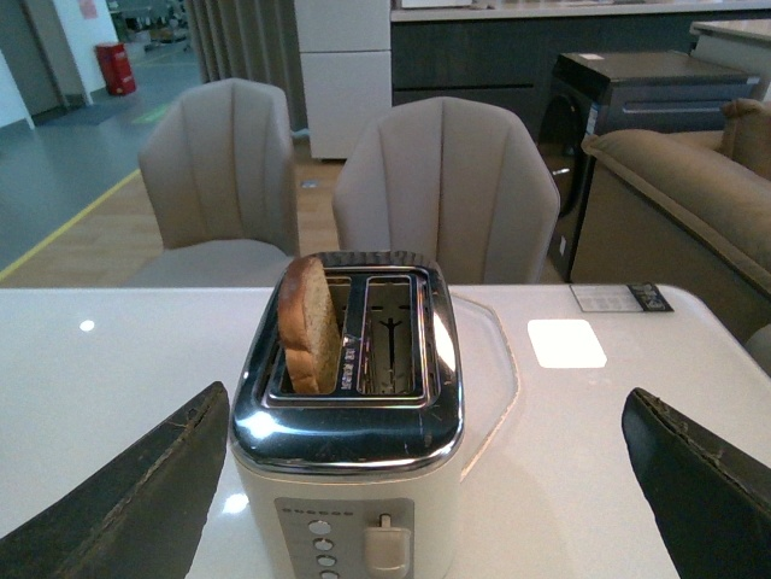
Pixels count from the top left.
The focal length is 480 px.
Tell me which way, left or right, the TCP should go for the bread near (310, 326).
left
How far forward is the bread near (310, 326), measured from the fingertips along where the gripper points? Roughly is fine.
8 inches
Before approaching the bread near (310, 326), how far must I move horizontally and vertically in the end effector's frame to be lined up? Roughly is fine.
left 2 inches / down 5 inches
